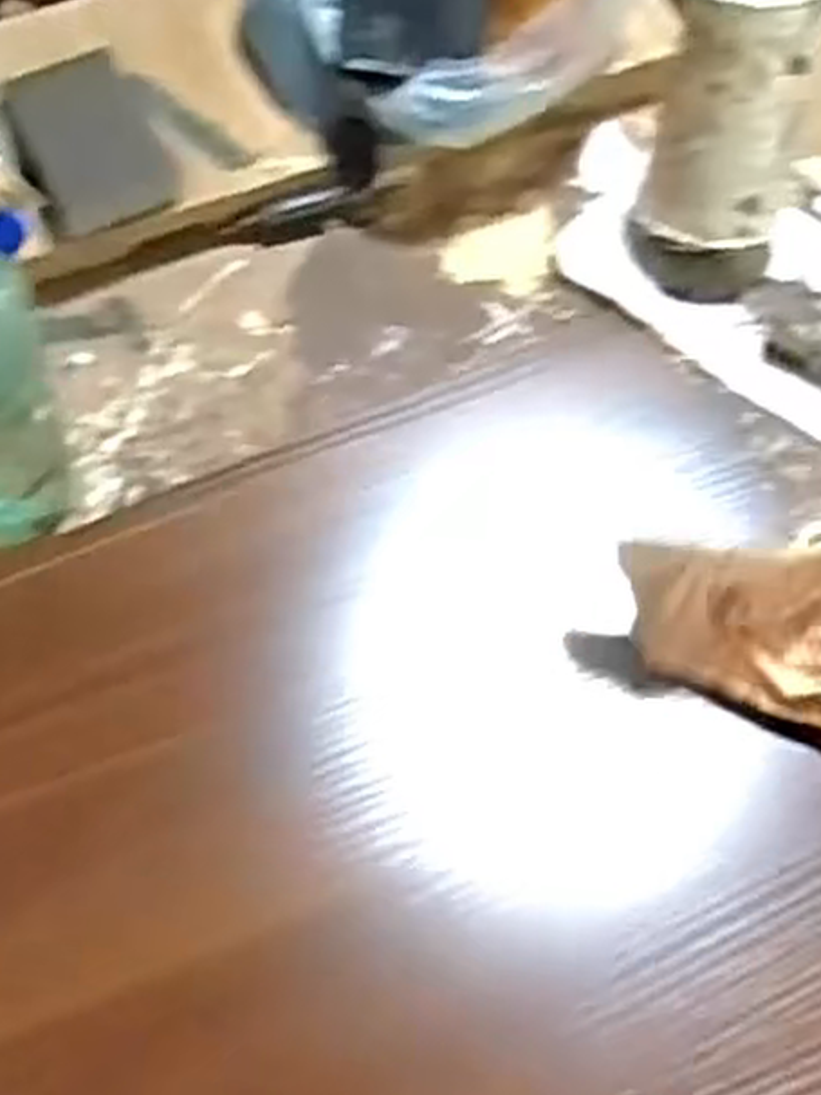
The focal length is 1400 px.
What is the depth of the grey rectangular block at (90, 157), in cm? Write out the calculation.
Opposite edges: (55, 62), (124, 225)
Actual size ≈ 9.3 cm
Size in pixels = sqrt((124 - 55)^2 + (225 - 62)^2) = 177 px
Depth = focal length * actual size / size in pixels = 1400 * 9.3 / 177 = 73.6 cm
